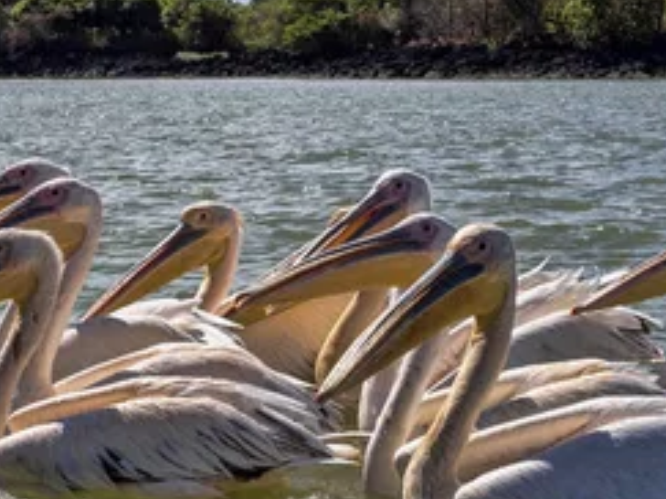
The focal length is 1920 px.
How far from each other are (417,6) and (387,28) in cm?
139

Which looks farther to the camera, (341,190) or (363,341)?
(341,190)

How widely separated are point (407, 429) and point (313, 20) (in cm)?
6603

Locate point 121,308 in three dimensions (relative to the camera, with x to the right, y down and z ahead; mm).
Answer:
(-745, 208, 6782)

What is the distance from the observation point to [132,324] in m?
6.32

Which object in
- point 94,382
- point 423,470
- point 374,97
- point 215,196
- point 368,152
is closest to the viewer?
point 423,470

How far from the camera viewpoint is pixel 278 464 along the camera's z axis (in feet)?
16.5

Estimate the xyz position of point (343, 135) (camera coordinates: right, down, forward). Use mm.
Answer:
(142, -1473, 24980)

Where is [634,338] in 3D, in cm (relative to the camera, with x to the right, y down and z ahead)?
(96, 29, 616)

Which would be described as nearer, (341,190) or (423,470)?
(423,470)

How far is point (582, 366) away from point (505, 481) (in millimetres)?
1001

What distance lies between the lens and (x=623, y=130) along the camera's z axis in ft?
80.7

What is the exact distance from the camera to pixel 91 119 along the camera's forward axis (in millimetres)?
32165

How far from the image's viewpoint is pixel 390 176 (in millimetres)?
6473

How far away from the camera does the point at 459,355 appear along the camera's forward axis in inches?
231

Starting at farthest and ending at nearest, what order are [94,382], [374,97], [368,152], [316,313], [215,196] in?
[374,97]
[368,152]
[215,196]
[316,313]
[94,382]

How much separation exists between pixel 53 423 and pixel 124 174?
40.3 ft

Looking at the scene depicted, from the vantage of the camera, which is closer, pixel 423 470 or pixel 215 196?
pixel 423 470

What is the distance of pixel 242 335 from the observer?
257 inches

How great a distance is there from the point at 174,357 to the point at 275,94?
41172 millimetres

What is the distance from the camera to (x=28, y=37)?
72715 millimetres

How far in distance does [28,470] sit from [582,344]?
1925 millimetres

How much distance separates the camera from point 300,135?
24.6 m
